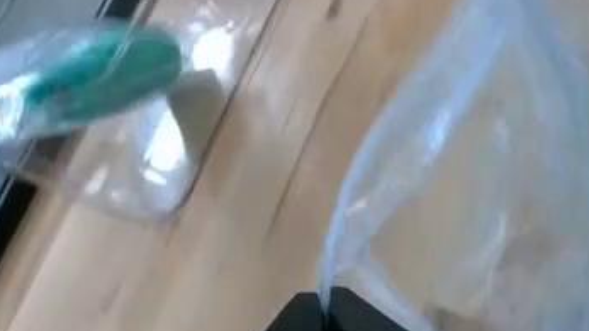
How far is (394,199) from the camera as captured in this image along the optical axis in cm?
25.1

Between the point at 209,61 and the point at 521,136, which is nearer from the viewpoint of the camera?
the point at 521,136

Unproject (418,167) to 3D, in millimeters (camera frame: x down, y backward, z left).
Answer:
(1, -252, -55)

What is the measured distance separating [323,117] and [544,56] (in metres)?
0.107

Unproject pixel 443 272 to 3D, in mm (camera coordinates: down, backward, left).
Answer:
(44, -223, -60)

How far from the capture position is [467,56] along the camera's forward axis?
26.3 cm

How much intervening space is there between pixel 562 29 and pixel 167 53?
0.702 feet

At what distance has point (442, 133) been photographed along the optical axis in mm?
253

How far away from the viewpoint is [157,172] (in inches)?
13.55

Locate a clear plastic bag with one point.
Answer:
(516, 231)

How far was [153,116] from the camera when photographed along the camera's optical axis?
0.368 meters

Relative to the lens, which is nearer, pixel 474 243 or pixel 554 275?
pixel 554 275

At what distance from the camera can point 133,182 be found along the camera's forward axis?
1.164ft

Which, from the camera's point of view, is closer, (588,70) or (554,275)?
(554,275)

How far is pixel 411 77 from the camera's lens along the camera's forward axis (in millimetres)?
276

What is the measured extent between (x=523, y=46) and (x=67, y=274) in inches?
11.75

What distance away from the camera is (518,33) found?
25.2cm

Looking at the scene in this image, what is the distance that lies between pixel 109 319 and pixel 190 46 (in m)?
0.192
